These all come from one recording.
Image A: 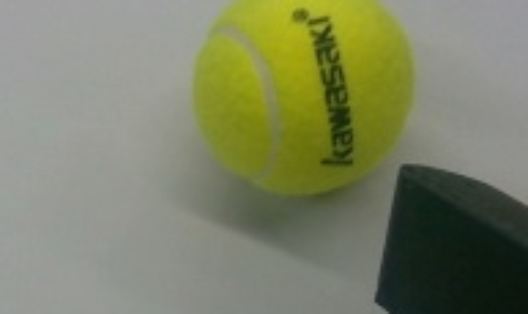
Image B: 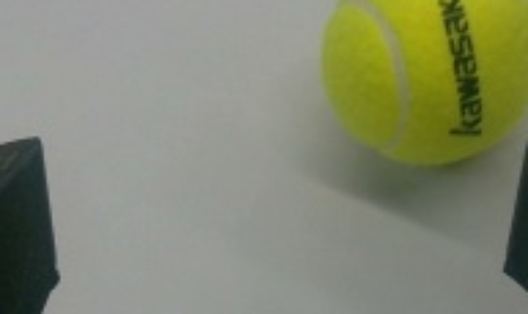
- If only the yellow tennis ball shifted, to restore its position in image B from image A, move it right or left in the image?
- Right
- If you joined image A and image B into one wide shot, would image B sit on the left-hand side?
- Yes
